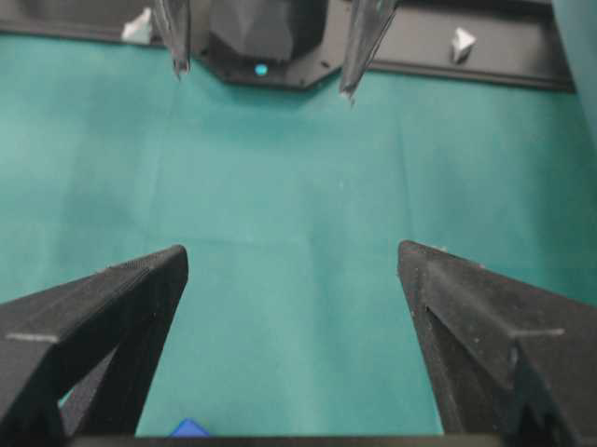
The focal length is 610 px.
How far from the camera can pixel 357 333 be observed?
1.575ft

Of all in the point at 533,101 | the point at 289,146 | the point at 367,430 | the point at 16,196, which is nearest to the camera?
the point at 367,430

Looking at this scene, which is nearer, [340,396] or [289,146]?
[340,396]

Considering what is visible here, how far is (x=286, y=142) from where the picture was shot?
58.1 cm

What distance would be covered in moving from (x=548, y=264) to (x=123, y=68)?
44.9 centimetres

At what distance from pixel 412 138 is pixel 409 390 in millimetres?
260

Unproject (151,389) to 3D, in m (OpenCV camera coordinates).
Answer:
(-0.102, 0.114, 0.437)

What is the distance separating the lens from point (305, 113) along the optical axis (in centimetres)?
60.5

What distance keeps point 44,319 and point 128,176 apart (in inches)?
17.98

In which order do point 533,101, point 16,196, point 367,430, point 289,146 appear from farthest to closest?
point 533,101 > point 289,146 > point 16,196 > point 367,430

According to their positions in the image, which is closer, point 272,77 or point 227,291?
point 227,291

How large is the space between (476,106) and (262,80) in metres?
0.227

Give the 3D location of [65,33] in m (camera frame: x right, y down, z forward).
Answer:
(-0.232, -0.204, 0.618)

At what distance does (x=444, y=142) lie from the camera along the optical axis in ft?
1.986

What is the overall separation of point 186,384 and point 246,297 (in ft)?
0.276

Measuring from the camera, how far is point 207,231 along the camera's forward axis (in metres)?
0.516

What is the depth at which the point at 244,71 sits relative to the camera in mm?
603

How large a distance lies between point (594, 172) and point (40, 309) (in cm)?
61.6

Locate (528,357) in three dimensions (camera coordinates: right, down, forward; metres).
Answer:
(0.035, 0.018, 0.089)

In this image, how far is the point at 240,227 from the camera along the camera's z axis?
0.523 meters

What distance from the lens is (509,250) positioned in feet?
1.782

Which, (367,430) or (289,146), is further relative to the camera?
(289,146)

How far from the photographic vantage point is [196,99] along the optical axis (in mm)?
598
